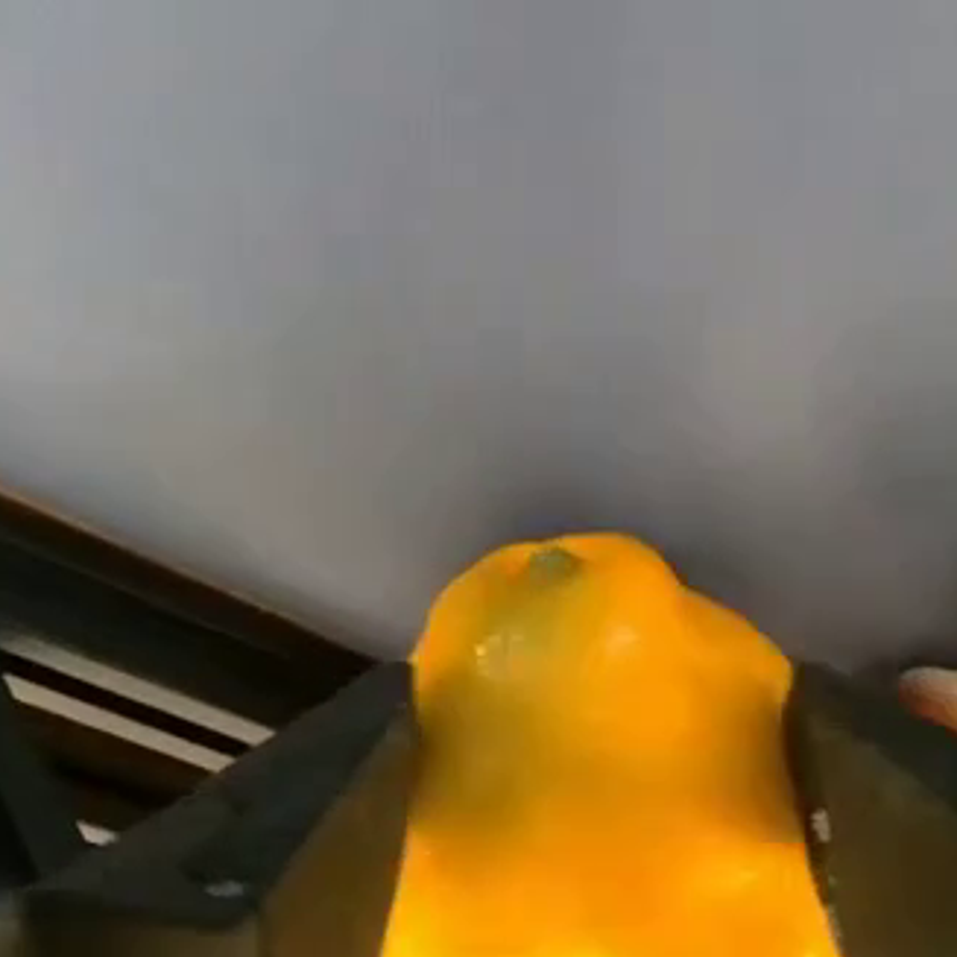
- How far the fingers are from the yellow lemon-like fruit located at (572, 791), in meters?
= 0.018
